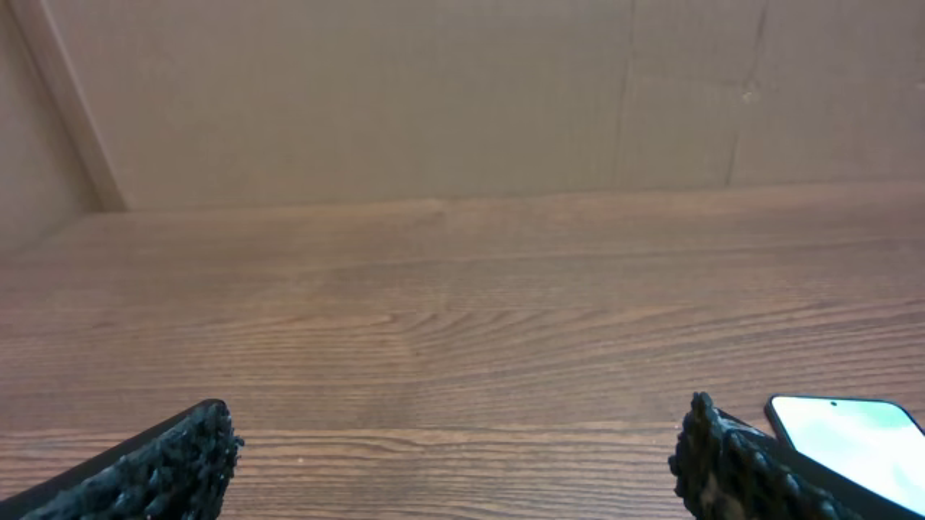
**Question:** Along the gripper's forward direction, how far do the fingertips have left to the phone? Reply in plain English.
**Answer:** About 125 mm.

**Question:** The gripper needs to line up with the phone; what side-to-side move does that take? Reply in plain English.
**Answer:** It comes to 227 mm right.

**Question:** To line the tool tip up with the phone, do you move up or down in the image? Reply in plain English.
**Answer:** Down, in its own frame.

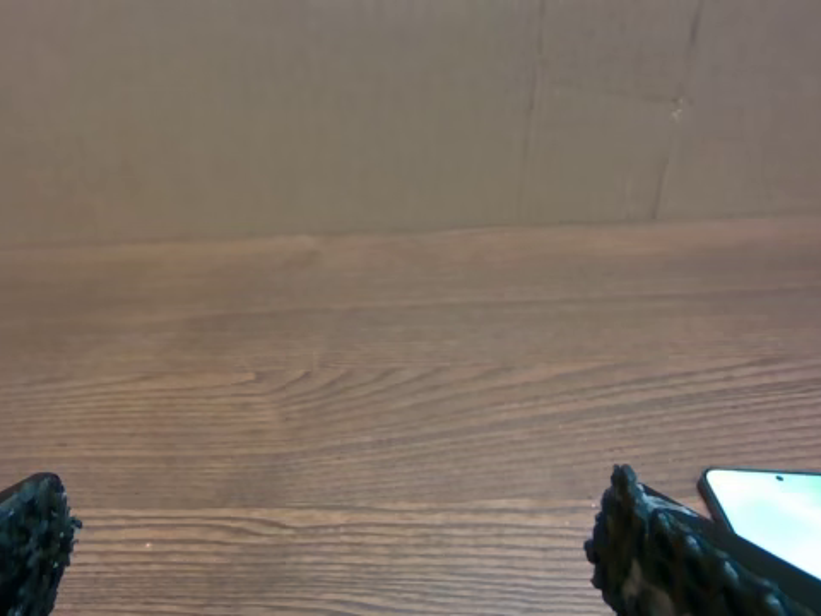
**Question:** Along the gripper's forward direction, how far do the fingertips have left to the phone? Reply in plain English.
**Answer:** About 125 mm.

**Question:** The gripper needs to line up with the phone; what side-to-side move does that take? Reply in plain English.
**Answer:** It comes to 227 mm right.

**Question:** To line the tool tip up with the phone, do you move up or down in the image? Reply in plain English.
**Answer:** Down, in its own frame.

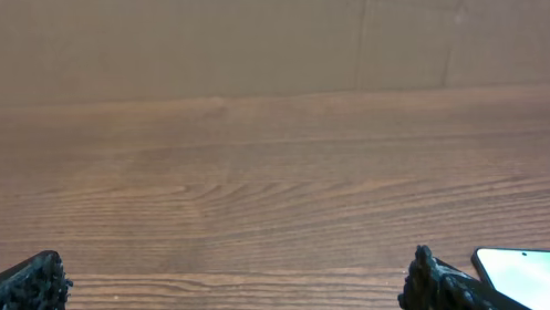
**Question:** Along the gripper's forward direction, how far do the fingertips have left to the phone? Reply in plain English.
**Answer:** About 125 mm.

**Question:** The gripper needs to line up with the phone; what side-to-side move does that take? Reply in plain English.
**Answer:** It comes to 227 mm right.

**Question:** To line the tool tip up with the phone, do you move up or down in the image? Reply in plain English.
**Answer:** Down, in its own frame.

